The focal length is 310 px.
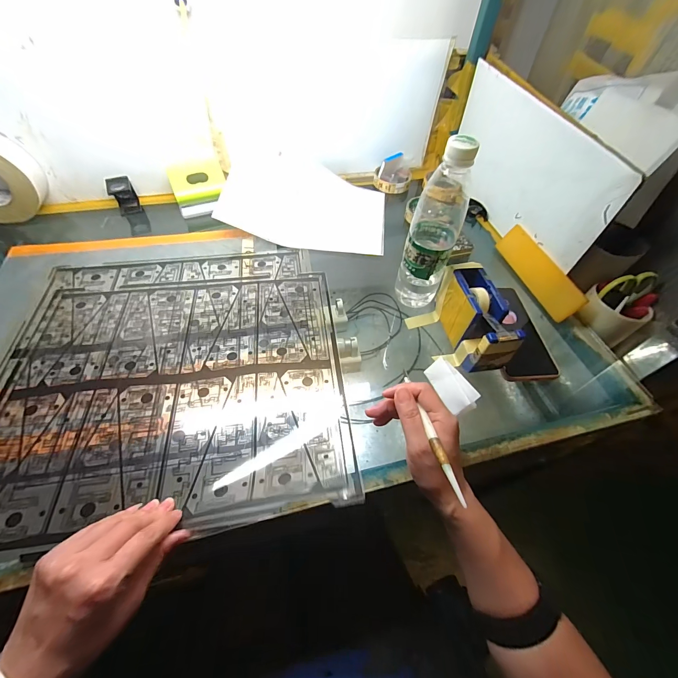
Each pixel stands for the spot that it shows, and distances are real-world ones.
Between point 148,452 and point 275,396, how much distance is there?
0.149m

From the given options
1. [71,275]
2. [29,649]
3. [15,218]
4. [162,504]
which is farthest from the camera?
[15,218]

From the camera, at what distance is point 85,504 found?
1.039 ft

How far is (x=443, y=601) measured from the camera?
0.325m

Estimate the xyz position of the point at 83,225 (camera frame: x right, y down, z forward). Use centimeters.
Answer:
(-57.3, -25.4, 70.2)

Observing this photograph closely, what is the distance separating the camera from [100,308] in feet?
1.541

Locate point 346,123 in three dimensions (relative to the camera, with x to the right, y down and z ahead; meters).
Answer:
(0.017, -0.477, 0.695)

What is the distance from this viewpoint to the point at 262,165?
24.37 inches

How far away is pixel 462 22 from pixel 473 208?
13.03 inches

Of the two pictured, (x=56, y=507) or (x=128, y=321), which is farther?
(x=128, y=321)

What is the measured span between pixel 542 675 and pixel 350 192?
72.9cm

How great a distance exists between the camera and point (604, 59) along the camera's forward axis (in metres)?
0.544

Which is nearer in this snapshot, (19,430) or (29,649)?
(29,649)

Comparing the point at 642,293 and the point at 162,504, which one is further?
the point at 642,293

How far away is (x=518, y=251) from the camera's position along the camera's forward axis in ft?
1.815

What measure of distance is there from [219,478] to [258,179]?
1.722 ft

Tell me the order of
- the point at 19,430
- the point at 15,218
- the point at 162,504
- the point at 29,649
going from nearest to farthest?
the point at 29,649 → the point at 162,504 → the point at 19,430 → the point at 15,218

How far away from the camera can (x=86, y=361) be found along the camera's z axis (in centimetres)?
41.4

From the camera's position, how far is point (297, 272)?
53.1 centimetres

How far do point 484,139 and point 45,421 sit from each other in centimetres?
84.6

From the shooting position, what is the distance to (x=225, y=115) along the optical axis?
61.2 centimetres

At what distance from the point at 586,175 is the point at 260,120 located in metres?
0.595

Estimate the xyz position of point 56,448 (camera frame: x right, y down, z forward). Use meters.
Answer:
(-0.312, 0.121, 0.346)
